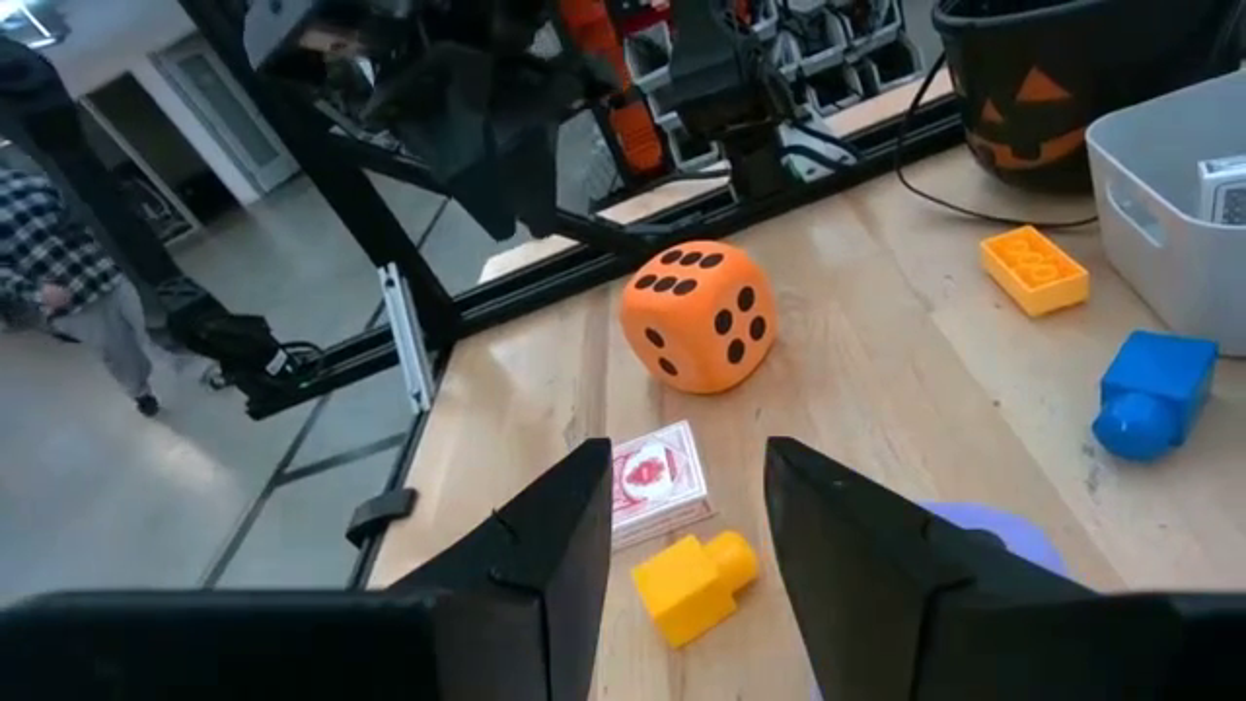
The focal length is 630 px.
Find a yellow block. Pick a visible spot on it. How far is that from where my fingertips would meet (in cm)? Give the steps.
Where the fingertips would meet: pixel (686, 461), depth ≈ 10.9 cm
Yellow block: pixel (1040, 275), depth ≈ 37.0 cm
Ahead = object depth - fingertip depth = 37.0 - 10.9 = 26.1 cm
Right of the fingertips ≈ 23.6 cm
Down from the fingertips ≈ -6.6 cm
Straight-line distance = sqrt(ahead^2 + right^2 + down^2) = sqrt(26.1^2 + 23.6^2 + (-6.6)^2) = 35.8 cm
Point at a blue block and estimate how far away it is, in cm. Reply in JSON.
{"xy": [1157, 378], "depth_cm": 27.6}
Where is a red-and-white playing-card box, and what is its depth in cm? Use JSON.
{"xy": [659, 478], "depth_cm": 37.7}
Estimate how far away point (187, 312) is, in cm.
63.1
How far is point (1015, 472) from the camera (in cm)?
30.4
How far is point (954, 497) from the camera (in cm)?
30.7
